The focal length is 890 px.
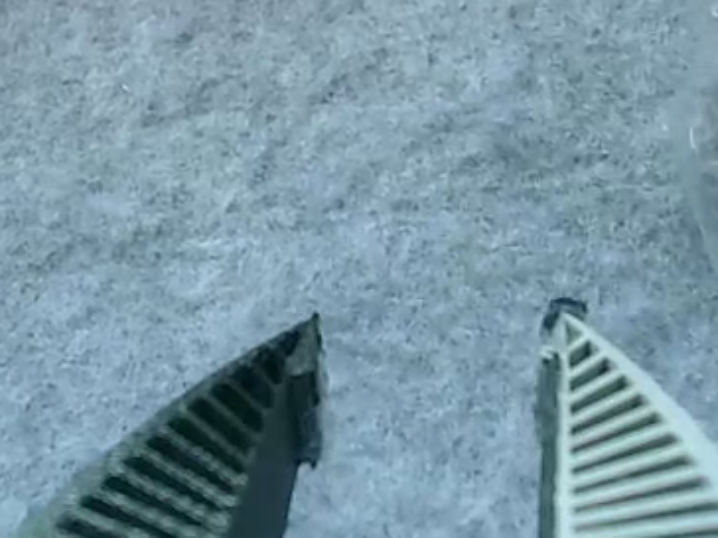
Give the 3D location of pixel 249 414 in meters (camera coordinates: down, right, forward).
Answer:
(0.018, -0.013, 0.110)

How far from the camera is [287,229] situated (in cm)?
19.6

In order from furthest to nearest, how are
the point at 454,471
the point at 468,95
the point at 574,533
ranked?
the point at 468,95, the point at 454,471, the point at 574,533

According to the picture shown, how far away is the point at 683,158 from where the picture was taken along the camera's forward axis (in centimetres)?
18.5

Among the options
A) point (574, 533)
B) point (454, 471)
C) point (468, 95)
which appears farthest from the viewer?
point (468, 95)

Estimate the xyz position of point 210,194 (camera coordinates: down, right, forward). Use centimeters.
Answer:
(-1.7, -3.4, 20.2)

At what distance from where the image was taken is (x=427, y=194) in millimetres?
193

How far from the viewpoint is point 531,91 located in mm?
196

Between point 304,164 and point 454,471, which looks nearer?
point 454,471

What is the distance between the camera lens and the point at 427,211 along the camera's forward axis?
19.1cm

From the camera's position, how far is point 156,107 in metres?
0.21

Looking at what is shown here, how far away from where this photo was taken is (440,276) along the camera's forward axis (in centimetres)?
18.6

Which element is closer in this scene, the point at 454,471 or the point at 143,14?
the point at 454,471

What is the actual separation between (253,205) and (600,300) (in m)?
0.08

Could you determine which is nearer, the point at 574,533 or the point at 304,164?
the point at 574,533

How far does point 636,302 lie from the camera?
0.583 ft

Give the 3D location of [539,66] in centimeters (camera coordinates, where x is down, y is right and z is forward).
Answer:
(-4.5, 4.0, 19.8)

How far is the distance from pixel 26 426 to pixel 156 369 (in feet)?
0.10

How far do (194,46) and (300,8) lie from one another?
28 millimetres

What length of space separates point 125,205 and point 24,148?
0.03m

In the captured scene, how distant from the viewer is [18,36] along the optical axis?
0.747 feet

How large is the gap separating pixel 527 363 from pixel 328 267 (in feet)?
0.15

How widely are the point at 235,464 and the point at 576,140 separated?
119mm
